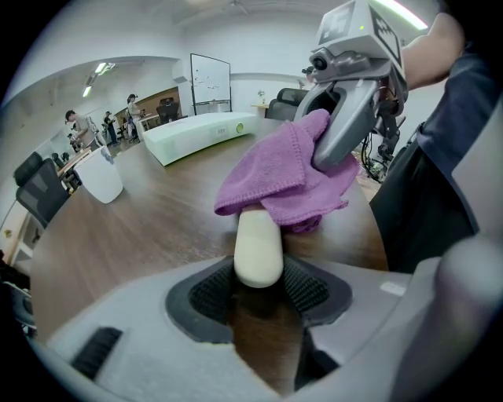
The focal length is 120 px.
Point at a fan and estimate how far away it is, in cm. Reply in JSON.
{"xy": [259, 247], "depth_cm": 8.9}
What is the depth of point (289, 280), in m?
0.077
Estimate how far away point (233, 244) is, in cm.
12.0
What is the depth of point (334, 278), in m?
0.050
